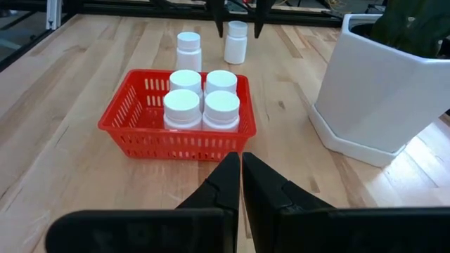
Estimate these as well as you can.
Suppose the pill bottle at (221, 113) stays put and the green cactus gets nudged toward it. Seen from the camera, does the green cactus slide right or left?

left

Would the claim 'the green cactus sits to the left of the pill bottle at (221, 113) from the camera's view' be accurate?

no

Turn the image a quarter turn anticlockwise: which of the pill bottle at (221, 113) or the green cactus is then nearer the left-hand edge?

the green cactus

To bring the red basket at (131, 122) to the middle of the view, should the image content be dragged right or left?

right

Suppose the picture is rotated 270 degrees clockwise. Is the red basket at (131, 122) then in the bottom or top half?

bottom

